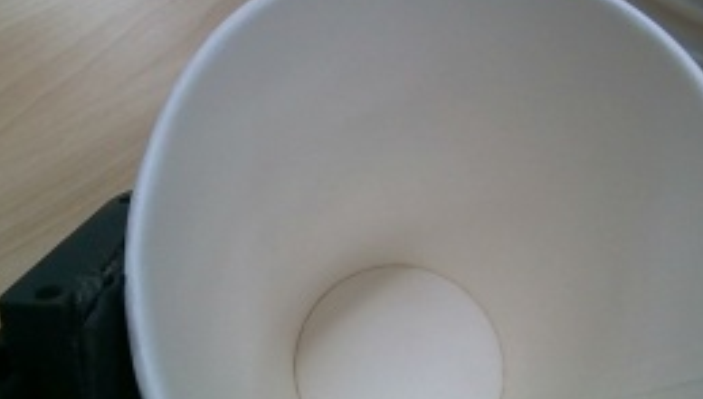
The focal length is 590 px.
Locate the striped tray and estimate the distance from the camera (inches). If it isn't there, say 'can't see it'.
can't see it

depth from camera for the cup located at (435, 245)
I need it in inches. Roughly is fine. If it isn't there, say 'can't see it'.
6 in from the camera.

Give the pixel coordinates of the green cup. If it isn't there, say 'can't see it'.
can't see it

